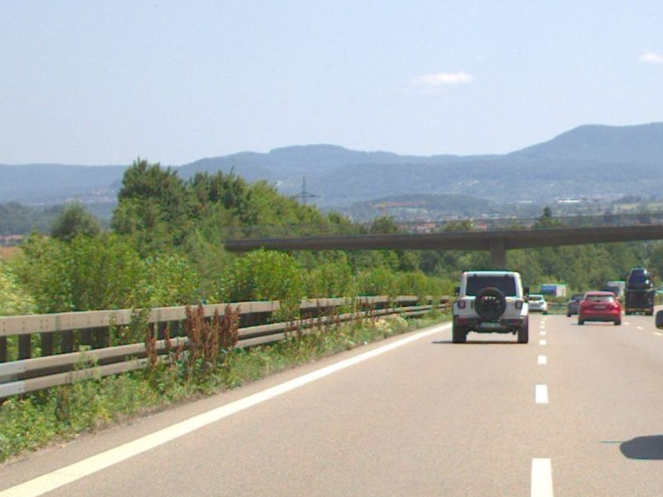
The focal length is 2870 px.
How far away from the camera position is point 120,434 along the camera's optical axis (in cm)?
2677

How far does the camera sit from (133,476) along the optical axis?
2160 centimetres

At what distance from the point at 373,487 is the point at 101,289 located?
13.9m

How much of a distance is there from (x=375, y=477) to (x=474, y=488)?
4.33ft

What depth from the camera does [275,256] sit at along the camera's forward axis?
174ft

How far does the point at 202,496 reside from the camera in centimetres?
1968

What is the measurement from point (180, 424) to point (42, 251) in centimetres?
628

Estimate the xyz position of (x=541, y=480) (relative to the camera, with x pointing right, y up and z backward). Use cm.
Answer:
(153, -169, -2093)

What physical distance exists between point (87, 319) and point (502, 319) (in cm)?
4054

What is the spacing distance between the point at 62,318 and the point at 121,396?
40.8 inches

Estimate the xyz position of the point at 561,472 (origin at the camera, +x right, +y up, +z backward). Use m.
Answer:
(1.76, -1.70, -21.92)

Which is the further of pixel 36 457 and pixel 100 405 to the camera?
pixel 100 405

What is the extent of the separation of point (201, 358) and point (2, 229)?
736 cm

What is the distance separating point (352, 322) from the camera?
60947 millimetres

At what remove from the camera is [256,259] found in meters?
53.7

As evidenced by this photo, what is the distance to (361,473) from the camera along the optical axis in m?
21.9

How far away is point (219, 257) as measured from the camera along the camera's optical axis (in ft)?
182

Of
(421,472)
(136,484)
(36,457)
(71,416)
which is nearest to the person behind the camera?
(136,484)

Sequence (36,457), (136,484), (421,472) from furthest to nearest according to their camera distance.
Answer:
(36,457), (421,472), (136,484)

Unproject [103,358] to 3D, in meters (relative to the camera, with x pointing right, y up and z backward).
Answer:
(-2.33, -1.12, -29.58)

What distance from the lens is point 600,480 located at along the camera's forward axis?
825 inches

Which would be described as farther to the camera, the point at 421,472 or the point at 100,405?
the point at 100,405

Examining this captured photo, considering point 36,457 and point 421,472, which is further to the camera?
point 36,457
